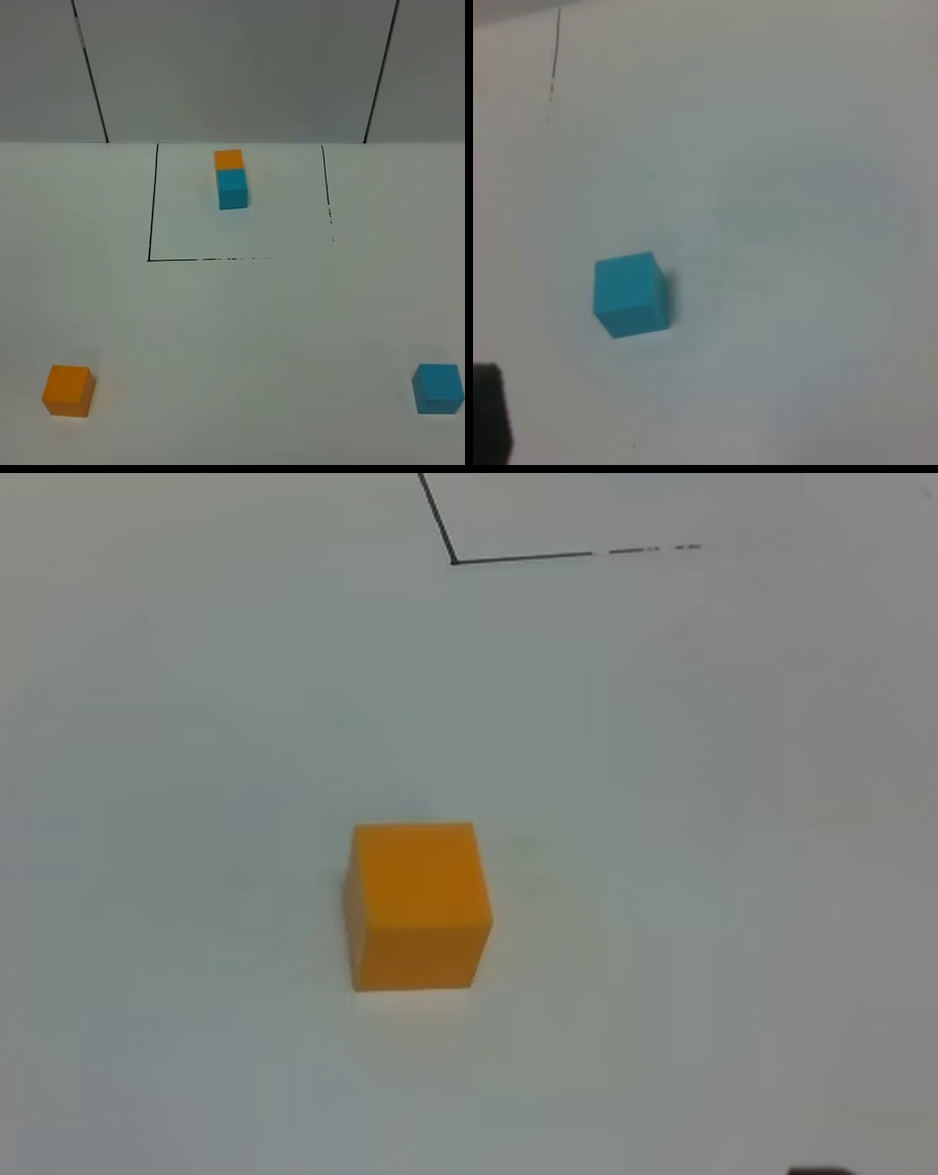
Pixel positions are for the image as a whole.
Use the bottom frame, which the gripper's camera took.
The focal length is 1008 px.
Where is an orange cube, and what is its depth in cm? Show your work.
Position in the image: (414, 906)
Endpoints: (415, 824), (422, 990)
Size in the image = sqrt((422 - 415)^2 + (990 - 824)^2) = 166 px
Actual size: about 5.4 cm
Depth = focal length * actual size / size in the image = 1008 * 5.4 / 166 = 32.8 cm
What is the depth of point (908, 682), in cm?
41.8
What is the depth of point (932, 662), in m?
0.425
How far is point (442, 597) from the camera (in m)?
0.429
